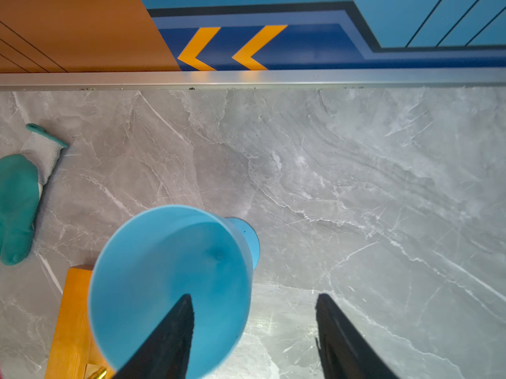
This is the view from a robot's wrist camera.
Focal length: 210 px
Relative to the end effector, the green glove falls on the left.
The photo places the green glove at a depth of two hundred ninety-two millimetres.
